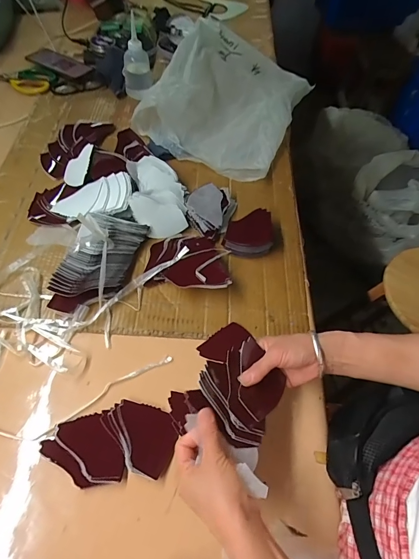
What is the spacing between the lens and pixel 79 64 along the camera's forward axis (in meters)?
0.905

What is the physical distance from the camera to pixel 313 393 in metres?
0.492

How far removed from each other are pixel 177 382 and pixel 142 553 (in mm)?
198

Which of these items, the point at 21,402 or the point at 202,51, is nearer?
the point at 21,402

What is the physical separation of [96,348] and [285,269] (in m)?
0.347

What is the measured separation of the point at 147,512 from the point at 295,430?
0.709ft

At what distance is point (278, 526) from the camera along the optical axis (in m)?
0.412

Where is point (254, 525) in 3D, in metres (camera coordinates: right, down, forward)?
(0.043, 0.231, 0.317)

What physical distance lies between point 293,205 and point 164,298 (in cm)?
33.5

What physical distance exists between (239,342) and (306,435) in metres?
0.158

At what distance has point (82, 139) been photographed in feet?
2.342

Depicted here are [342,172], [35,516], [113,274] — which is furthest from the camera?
[342,172]

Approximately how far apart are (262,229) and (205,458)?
399mm

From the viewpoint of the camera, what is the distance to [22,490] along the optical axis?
1.358 feet

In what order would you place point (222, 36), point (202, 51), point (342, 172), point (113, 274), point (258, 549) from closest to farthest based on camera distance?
1. point (258, 549)
2. point (113, 274)
3. point (202, 51)
4. point (222, 36)
5. point (342, 172)

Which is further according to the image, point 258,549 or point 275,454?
point 275,454

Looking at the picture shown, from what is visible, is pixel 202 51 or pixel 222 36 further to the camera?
pixel 222 36

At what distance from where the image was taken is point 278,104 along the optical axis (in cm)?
81.2

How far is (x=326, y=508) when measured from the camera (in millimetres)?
419

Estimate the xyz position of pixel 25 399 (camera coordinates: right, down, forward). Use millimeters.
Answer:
(-256, 167, 471)

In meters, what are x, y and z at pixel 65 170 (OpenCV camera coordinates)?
(-0.291, -0.218, 0.679)

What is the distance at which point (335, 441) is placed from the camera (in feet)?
1.468

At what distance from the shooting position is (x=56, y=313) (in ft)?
1.708
